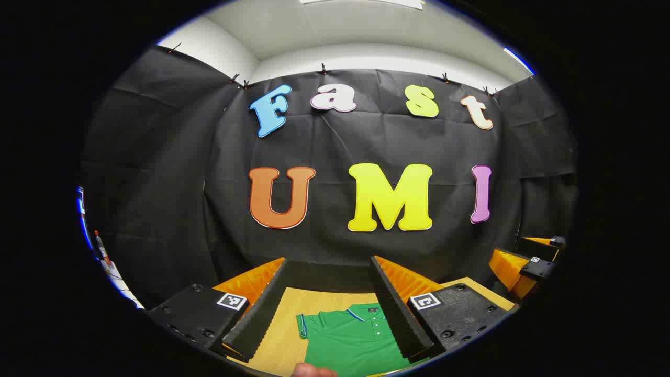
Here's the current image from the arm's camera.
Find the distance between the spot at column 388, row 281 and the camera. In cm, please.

9.6 cm

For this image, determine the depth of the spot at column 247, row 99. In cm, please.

73.6 cm

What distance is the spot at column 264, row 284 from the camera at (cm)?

9.1 cm

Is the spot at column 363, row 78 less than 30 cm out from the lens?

No

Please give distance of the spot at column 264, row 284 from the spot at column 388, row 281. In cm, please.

8.5 cm

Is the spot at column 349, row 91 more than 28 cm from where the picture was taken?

Yes

